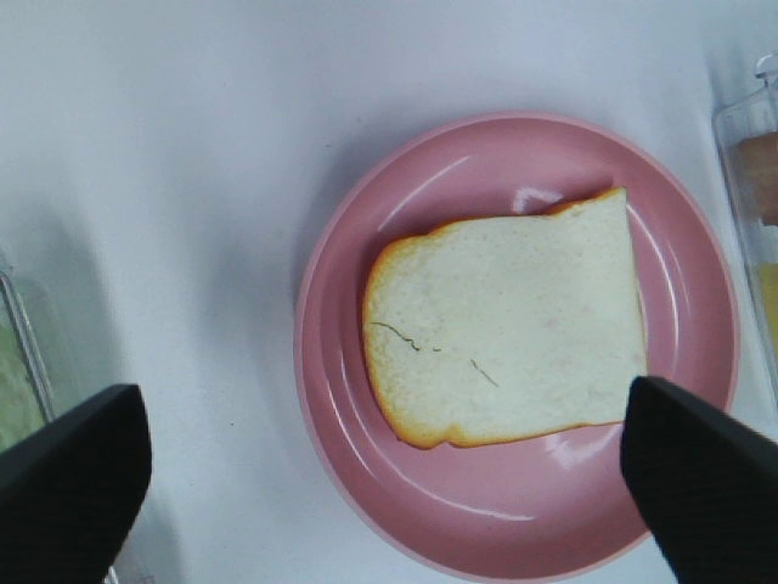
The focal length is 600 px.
L/R offset from the fingertips to the pink plate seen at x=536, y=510 (mm; positive means right)	74
required vertical gripper shift to the pink plate, wrist frame (mm; use signs: + is down)	140
the pink plate offset from the fingertips along pointing direction (mm)	127
